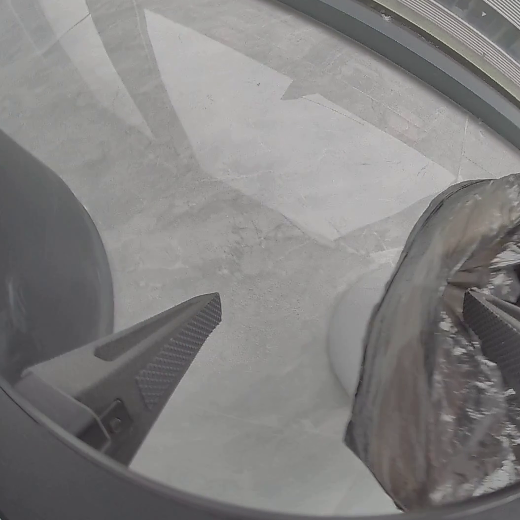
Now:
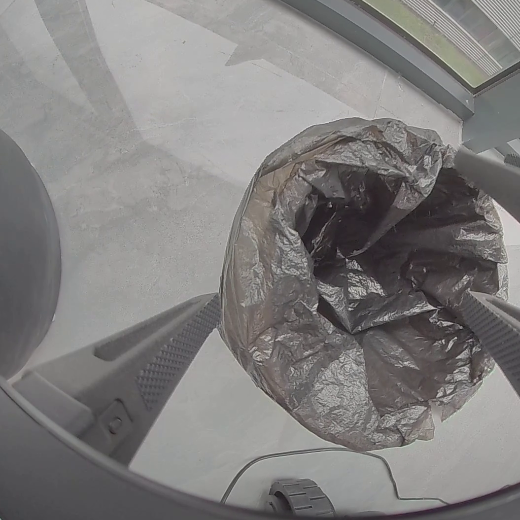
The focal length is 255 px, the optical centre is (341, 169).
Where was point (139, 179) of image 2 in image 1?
[208, 237]
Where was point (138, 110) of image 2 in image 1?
[209, 158]
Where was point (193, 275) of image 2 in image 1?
[266, 347]
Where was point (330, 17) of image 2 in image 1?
[409, 58]
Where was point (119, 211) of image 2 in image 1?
[183, 271]
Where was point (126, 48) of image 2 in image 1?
[195, 87]
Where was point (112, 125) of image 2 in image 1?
[179, 173]
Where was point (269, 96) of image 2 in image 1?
[352, 147]
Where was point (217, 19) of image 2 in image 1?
[292, 60]
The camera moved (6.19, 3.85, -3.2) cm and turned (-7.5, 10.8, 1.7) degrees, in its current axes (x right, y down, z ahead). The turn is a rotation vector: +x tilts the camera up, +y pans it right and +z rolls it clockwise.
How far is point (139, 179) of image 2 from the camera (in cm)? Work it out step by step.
In image 1: (208, 237)
Lens distortion: too large to triangulate
Depth by eye ≈ 28.3 cm
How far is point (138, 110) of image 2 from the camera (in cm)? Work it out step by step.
In image 1: (209, 158)
Lens distortion: too large to triangulate
Depth by eye ≈ 30.0 cm
